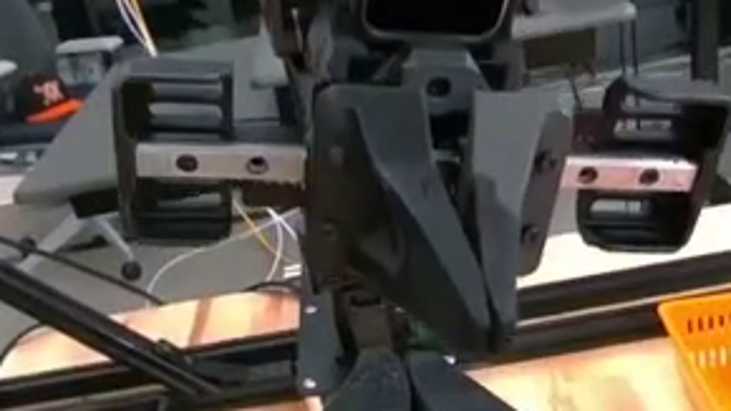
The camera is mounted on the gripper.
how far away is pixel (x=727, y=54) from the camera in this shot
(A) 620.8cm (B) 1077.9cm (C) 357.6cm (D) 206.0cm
C
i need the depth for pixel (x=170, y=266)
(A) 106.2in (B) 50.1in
A
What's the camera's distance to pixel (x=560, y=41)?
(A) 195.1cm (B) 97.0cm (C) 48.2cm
B
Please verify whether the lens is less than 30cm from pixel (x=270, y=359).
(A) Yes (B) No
B
